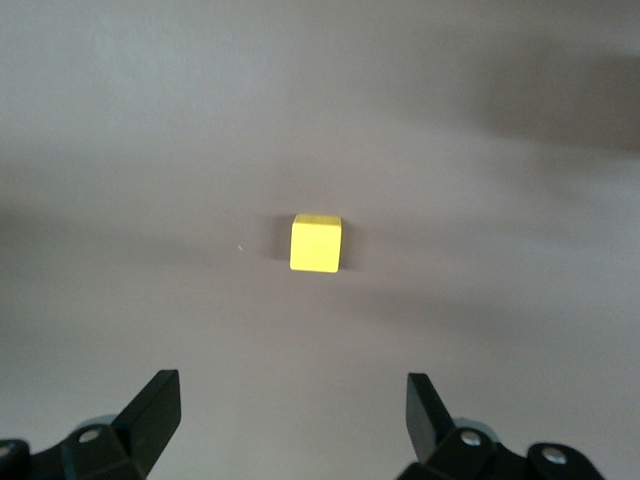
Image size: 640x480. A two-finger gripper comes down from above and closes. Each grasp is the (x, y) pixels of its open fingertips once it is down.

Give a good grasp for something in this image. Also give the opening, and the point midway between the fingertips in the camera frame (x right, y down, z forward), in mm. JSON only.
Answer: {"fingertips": [[284, 237], [349, 243]], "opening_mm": 70, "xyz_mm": [-6, -1, 421]}

